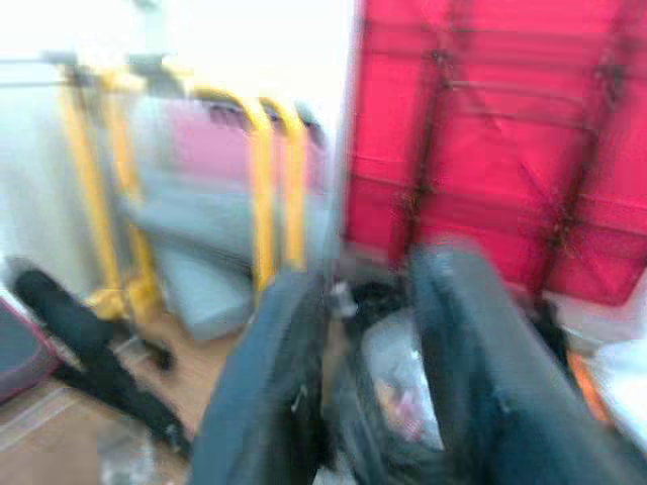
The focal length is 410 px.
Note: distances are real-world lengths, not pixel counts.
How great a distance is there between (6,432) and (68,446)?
14.4 cm

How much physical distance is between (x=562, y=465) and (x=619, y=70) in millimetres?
1116

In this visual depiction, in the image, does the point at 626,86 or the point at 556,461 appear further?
the point at 626,86

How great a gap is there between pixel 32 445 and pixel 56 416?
62mm

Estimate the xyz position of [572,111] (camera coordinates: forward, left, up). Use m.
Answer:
(0.958, -0.580, 0.297)

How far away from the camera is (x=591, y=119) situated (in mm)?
943

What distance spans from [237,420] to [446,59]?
111.2 cm

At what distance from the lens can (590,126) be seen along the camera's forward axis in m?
0.947

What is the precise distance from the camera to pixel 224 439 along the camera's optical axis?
0.072 metres

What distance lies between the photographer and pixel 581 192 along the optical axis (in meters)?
0.994

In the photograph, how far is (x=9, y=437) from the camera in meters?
0.897

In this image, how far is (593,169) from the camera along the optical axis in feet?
3.169

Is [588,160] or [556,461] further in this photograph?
[588,160]

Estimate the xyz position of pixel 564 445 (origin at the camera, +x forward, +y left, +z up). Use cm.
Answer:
(5.2, -3.0, -2.6)

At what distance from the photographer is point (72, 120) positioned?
110.9 centimetres

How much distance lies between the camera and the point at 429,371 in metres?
0.084

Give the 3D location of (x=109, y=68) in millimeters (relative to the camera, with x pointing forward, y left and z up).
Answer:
(1150, 614, 481)

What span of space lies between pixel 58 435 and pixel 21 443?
7.2cm

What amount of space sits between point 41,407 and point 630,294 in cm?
145.1

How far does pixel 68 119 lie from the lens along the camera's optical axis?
110.7cm
